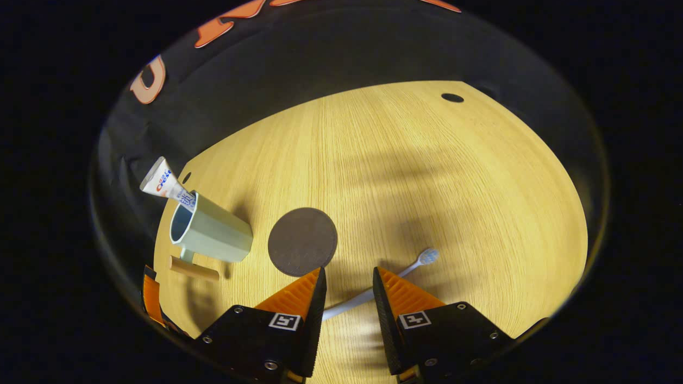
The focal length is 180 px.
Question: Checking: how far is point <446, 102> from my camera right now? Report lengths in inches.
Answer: I'd estimate 10.8 inches.

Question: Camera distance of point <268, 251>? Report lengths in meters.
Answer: Point <268, 251> sits about 0.204 meters away.

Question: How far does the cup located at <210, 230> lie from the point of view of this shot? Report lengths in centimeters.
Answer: 15.6 centimeters.

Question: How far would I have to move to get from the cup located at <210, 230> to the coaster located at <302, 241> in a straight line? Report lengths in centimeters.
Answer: Straight line: 11.7 centimeters.

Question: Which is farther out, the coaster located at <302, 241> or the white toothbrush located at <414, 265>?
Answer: I'd go with the coaster.

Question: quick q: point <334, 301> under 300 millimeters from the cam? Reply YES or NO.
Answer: YES.

